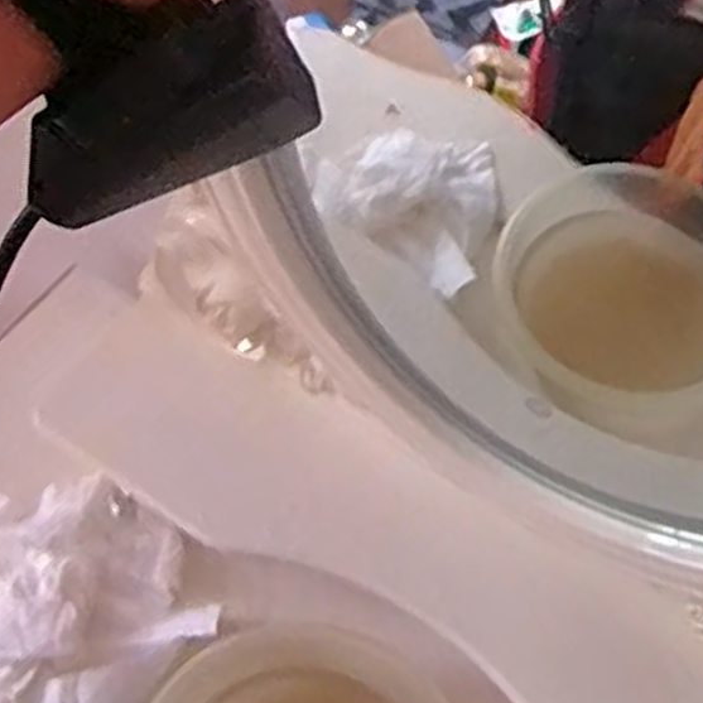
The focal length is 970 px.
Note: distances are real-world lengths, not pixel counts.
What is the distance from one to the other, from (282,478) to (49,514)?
20.9 cm

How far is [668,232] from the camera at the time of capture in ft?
3.031

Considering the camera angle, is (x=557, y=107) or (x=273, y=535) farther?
(x=557, y=107)

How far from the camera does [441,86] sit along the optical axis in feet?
3.675

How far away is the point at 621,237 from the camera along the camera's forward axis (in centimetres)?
94.5

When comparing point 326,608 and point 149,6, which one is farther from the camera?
point 326,608

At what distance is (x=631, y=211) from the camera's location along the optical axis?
0.940 metres

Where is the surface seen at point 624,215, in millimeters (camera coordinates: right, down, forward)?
(266, -133, 944)

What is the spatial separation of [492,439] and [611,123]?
575 mm

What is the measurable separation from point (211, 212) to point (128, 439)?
256 mm

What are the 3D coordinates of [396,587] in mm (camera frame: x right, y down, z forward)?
(36, 187, 771)

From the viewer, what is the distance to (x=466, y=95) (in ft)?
3.664

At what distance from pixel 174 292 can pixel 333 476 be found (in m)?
0.207

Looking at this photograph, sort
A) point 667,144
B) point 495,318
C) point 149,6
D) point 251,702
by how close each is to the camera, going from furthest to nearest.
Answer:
point 667,144 → point 495,318 → point 251,702 → point 149,6

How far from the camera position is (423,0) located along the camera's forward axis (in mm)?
2092

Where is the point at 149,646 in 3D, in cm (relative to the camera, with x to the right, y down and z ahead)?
(-16.2, 23.7, 78.1)

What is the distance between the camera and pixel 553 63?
120.3 cm

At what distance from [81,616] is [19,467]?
14.1 cm

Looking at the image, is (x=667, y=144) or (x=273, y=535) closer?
(x=273, y=535)

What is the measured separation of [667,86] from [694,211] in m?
0.249

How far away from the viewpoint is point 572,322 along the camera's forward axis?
0.960 meters

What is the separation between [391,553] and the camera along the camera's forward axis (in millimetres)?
773

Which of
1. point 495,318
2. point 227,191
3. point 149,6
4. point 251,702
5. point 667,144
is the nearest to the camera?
point 149,6
